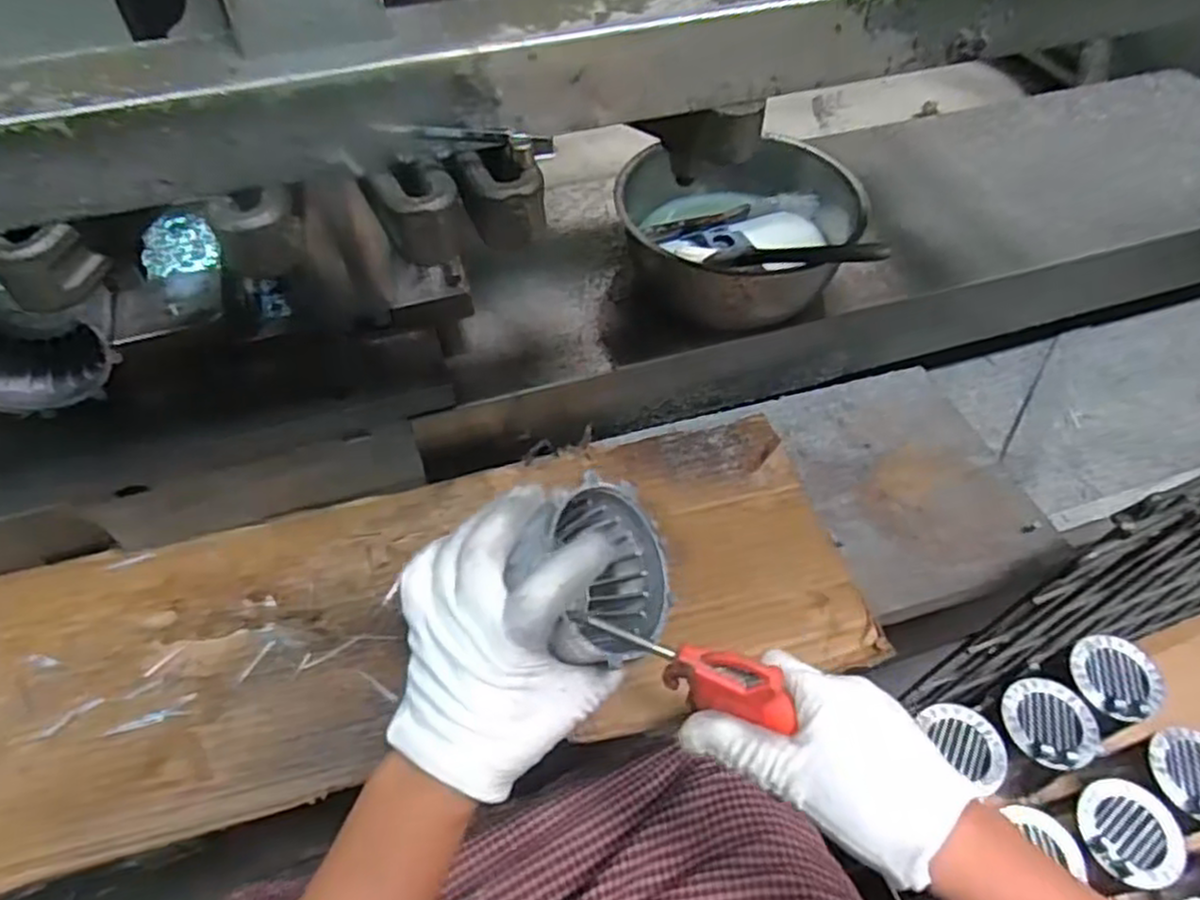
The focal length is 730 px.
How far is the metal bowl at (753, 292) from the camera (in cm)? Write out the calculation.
Opposite edges: (616, 213), (870, 213)
True size ≈ 20.6 cm
Size in the image = 870 - 616 = 254 px
Distance = focal length × true size / size in the image = 730 × 20.6 / 254 = 59.2 cm
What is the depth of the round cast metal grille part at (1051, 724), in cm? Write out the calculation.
Opposite edges: (1003, 724), (1098, 724)
True size ≈ 9.3 cm
Size in the image = 1098 - 1003 = 95 px
Distance = focal length × true size / size in the image = 730 × 9.3 / 95 = 71.5 cm
